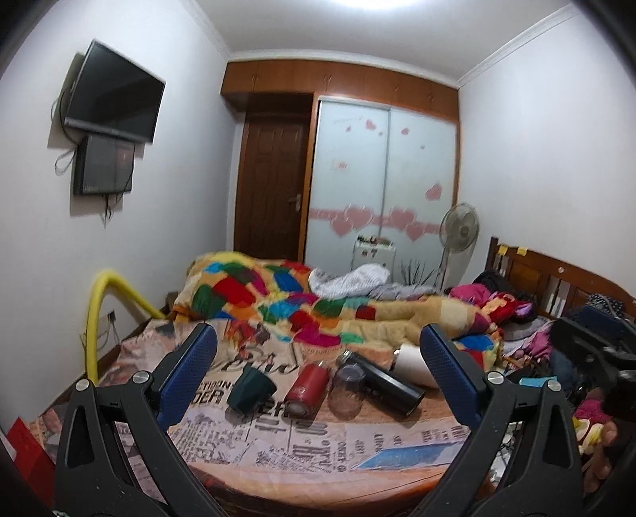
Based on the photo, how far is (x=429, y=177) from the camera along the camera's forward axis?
218.4cm

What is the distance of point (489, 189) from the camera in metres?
1.63

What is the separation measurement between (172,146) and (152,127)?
38.5 centimetres

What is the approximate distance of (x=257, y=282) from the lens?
1.04m

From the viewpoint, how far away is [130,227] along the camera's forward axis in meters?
1.17

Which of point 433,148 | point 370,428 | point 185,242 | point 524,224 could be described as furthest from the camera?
point 433,148

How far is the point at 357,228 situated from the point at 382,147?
2.766 ft

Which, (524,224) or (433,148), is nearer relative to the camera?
(524,224)

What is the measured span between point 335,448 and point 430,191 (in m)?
2.39

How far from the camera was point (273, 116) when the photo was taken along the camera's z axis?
8.755ft

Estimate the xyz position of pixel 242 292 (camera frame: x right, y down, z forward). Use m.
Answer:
(-0.295, 0.139, 0.911)

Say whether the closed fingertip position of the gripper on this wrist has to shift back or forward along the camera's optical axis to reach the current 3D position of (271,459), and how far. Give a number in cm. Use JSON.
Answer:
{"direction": "forward", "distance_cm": 15.7}

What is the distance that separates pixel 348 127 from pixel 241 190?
4.967 feet

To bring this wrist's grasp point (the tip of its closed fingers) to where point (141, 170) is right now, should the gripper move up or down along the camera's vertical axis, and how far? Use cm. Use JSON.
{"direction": "up", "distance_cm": 58.4}

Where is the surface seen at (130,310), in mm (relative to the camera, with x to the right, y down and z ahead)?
(-1203, 342, 1202)

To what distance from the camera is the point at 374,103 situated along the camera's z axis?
2.02 m

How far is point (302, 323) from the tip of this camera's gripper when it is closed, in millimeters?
772

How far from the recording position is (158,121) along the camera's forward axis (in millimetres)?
1217

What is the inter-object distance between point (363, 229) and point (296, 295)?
4.630 feet

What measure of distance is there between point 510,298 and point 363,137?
6.166 ft

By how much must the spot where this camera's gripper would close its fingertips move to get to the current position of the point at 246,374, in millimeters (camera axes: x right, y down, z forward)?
(-134, 185, 274)

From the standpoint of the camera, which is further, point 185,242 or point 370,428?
point 185,242

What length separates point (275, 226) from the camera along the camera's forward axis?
2.95 meters

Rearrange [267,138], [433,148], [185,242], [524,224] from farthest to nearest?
[267,138], [433,148], [185,242], [524,224]

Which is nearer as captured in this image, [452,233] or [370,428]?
[370,428]

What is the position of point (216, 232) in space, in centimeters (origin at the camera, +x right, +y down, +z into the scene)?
(-116.9, -28.2, 262.7)

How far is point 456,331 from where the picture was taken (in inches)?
31.03
